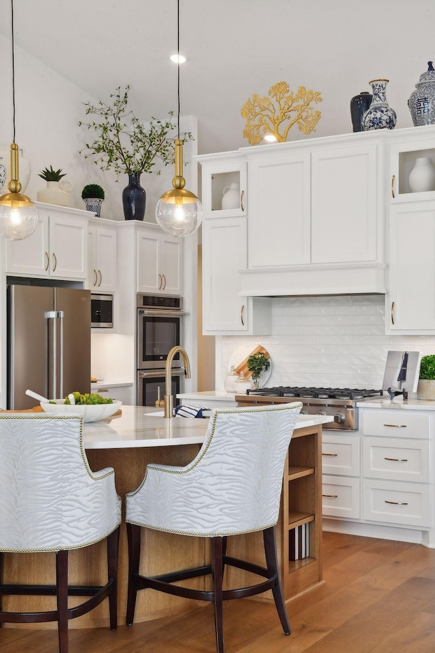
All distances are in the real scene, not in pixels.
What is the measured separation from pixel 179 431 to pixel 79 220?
3506mm

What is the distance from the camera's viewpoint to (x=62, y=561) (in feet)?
8.91

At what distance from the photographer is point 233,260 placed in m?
5.53

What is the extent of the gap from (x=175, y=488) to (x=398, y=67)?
403 centimetres

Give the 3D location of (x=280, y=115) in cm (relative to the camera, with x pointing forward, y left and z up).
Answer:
(524, -44, 148)

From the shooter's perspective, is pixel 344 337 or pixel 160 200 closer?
pixel 160 200

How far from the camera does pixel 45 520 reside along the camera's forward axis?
266 cm

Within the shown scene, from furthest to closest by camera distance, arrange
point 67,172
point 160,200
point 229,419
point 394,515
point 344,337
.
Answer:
point 67,172, point 344,337, point 394,515, point 160,200, point 229,419

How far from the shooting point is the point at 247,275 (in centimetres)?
538

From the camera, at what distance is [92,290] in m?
6.52

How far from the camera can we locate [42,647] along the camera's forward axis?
294 cm

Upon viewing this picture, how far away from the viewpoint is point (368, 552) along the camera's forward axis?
4324 mm

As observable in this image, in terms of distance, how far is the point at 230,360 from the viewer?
19.0 feet

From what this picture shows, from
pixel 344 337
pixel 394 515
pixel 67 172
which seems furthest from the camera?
pixel 67 172

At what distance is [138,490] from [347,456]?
2.03 m

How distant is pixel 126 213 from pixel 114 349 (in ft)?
4.10

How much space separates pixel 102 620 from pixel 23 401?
8.65 feet

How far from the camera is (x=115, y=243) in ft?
22.3

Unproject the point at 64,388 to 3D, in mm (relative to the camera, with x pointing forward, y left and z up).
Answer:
(5820, 1199, -481)

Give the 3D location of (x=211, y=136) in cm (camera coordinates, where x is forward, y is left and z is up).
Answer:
(741, 6, 189)

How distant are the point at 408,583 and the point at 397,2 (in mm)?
3717

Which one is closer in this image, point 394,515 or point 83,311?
point 394,515

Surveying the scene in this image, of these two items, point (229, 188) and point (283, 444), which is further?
point (229, 188)
